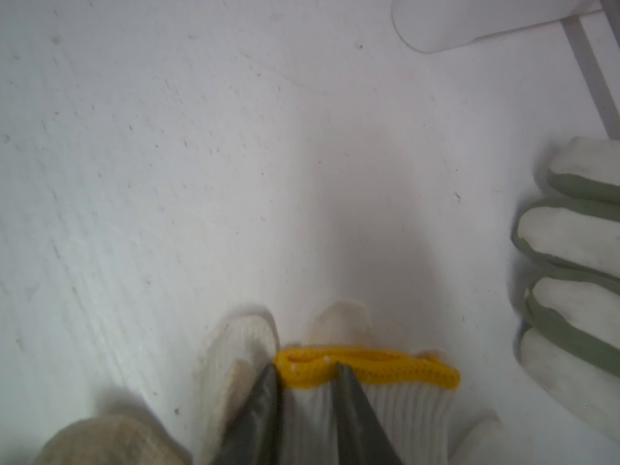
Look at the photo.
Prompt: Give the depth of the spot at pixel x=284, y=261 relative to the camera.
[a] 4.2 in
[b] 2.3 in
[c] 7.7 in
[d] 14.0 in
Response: a

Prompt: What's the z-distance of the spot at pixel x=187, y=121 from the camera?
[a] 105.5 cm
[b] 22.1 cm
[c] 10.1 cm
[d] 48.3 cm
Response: c

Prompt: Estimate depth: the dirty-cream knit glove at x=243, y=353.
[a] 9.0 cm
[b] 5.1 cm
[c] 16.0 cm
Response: a

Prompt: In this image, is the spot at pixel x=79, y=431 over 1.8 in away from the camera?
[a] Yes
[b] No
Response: a

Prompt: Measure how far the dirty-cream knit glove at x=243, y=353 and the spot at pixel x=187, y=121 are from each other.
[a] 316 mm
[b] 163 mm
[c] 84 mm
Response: c

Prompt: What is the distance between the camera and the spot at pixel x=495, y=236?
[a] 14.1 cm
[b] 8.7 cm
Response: a

